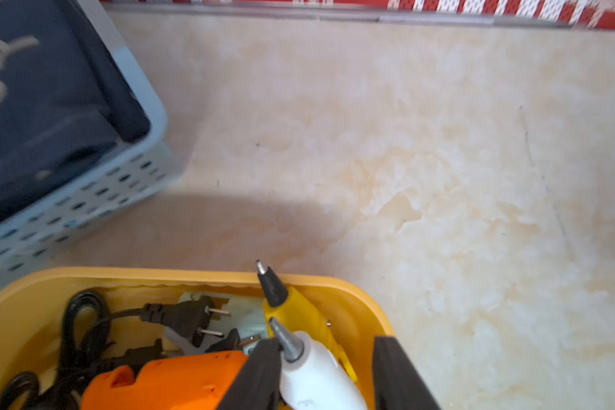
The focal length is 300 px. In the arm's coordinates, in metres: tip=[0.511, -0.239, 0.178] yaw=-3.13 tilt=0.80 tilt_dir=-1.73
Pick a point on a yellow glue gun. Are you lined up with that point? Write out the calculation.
Yellow glue gun: pixel (294, 308)
Spot straight below the gripper: (305, 331)
Offset right in the image ≈ -0.004 m
Offset up in the image ≈ 0.009 m
Image right, in the arm's axes = (cos(yaw), sin(yaw)) = (cos(-3.13), sin(-3.13)) = (-1.000, -0.012)
Image up, in the arm's axes = (-sin(yaw), cos(yaw)) = (0.012, -1.000)
Move = offset right * image right + offset up * image up = -0.004 * (-1.000, -0.012) + 0.009 * (0.012, -1.000) = (0.004, -0.009) m
Goal = tip + move = (0.511, -0.239) + (0.004, -0.009) = (0.515, -0.248) m
Distance to move = sqrt(0.004^2 + (-0.009)^2) = 0.010 m
Lined up (within 0.02 m)? 0.010 < 0.02, so yes
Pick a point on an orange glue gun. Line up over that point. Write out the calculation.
Orange glue gun: pixel (158, 393)
Spot straight below the gripper: (305, 331)
Offset right in the image ≈ -0.074 m
Offset up in the image ≈ -0.031 m
Image right, in the arm's axes = (cos(yaw), sin(yaw)) = (cos(-3.13), sin(-3.13)) = (-1.000, -0.012)
Image up, in the arm's axes = (-sin(yaw), cos(yaw)) = (0.012, -1.000)
Move = offset right * image right + offset up * image up = -0.074 * (-1.000, -0.012) + (-0.031) * (0.012, -1.000) = (0.074, 0.032) m
Goal = tip + move = (0.511, -0.239) + (0.074, 0.032) = (0.585, -0.207) m
Distance to move = sqrt(0.074^2 + 0.032^2) = 0.081 m
Lined up to begin with (within 0.02 m)? 0.081 >= 0.02, so no
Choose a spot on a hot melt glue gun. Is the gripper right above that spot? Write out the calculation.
Hot melt glue gun: pixel (323, 387)
Spot straight below the gripper: (305, 331)
Offset right in the image ≈ 0.009 m
Offset up in the image ≈ -0.022 m
Image right, in the arm's axes = (cos(yaw), sin(yaw)) = (cos(-3.13), sin(-3.13)) = (-1.000, -0.012)
Image up, in the arm's axes = (-sin(yaw), cos(yaw)) = (0.012, -1.000)
Move = offset right * image right + offset up * image up = 0.009 * (-1.000, -0.012) + (-0.022) * (0.012, -1.000) = (-0.009, 0.022) m
Goal = tip + move = (0.511, -0.239) + (-0.009, 0.022) = (0.502, -0.217) m
Distance to move = sqrt((-0.009)^2 + 0.022^2) = 0.024 m
Lined up (within 0.02 m)? 0.024 >= 0.02, so no
